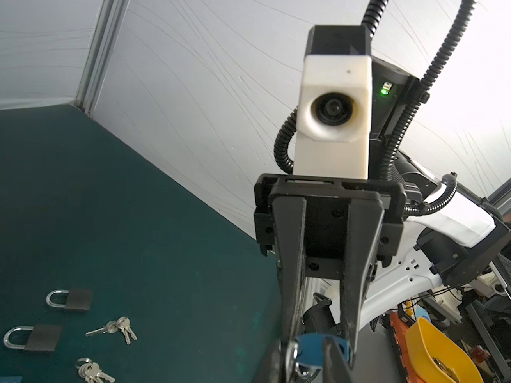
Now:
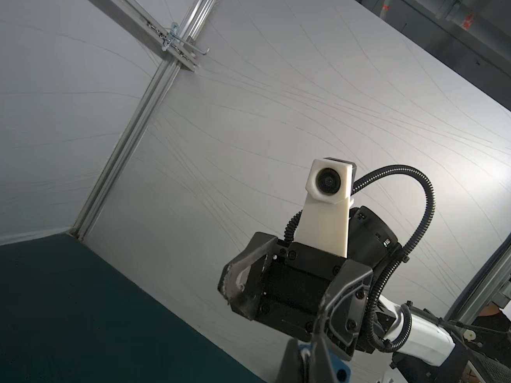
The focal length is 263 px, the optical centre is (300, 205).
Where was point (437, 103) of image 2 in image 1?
out of view
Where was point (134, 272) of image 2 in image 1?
[149, 152]
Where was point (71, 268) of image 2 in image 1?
[83, 141]
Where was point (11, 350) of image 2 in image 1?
[39, 212]
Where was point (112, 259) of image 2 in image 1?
[124, 137]
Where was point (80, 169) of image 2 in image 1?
[68, 20]
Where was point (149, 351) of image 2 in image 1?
[174, 226]
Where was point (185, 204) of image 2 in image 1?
[196, 76]
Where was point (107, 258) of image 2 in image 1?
[118, 135]
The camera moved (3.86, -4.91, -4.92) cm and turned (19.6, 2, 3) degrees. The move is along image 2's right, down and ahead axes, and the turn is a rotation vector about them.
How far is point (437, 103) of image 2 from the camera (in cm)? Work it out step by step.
Same point in image 1: out of view, so can't triangulate
Estimated depth ≈ 68.9 cm
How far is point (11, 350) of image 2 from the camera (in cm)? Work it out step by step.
Same point in image 1: (39, 212)
Lens distortion: small, but non-square pixels can throw off triangulation
Estimated depth ≈ 44.1 cm
